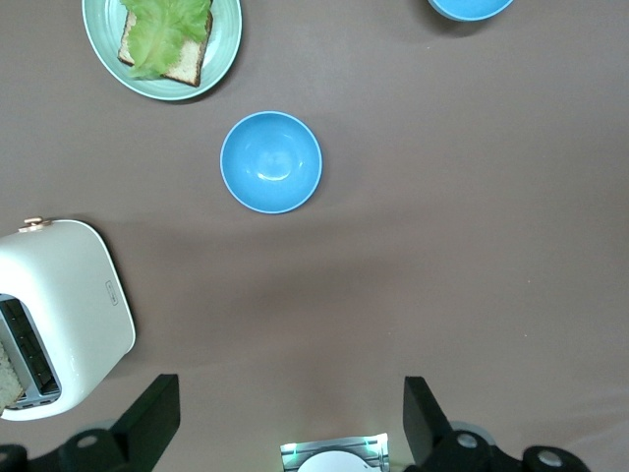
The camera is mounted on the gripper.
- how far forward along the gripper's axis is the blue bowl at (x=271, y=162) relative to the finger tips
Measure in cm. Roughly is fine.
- 40 centimetres.
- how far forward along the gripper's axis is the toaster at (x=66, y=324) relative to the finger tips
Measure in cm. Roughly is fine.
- 29 centimetres.
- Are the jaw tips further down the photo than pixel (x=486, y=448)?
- No.
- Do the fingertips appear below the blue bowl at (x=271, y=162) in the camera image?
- Yes.
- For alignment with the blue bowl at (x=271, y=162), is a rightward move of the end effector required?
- No.
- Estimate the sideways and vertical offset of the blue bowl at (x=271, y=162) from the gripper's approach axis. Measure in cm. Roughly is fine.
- Left: 6 centimetres, up: 14 centimetres.
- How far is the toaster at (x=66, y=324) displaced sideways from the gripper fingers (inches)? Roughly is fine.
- Left: 12 inches.
